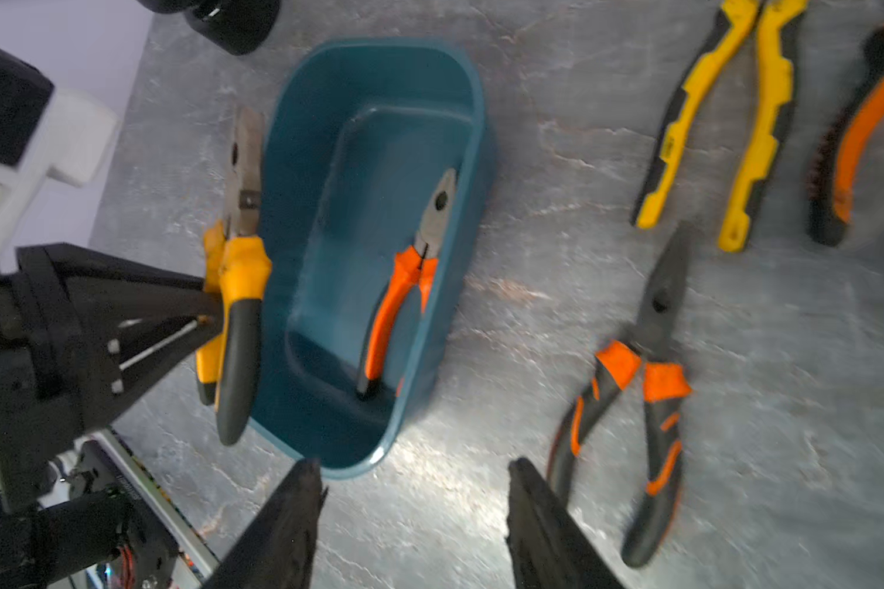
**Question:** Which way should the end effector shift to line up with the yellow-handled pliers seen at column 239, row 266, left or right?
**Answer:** Left.

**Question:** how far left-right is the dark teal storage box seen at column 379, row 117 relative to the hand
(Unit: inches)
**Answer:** 1 inch left.

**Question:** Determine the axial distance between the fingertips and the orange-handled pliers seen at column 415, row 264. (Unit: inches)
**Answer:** Approx. 7 inches.

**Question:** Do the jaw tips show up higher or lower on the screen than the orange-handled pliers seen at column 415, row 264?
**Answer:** In the photo, the jaw tips appear lower than the orange-handled pliers seen at column 415, row 264.

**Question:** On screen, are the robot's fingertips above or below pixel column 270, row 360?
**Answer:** The robot's fingertips appear below pixel column 270, row 360 in the frame.

